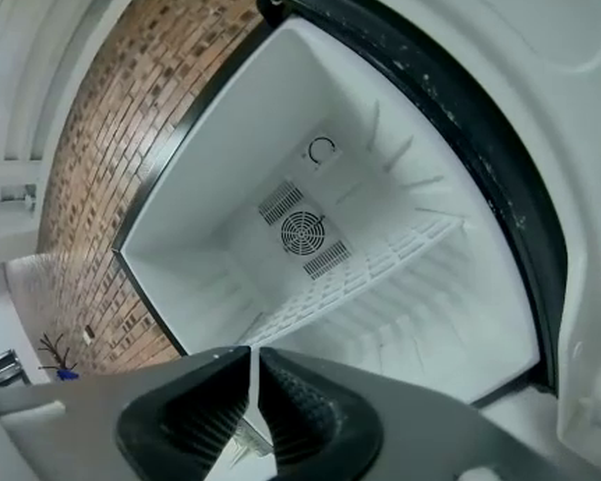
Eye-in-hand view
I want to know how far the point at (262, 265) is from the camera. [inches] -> 17.0
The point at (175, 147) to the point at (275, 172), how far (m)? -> 0.214
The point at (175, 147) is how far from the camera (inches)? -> 7.7
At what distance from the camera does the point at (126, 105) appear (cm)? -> 58.4
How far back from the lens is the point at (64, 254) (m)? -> 0.874
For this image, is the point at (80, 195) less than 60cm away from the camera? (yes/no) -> no
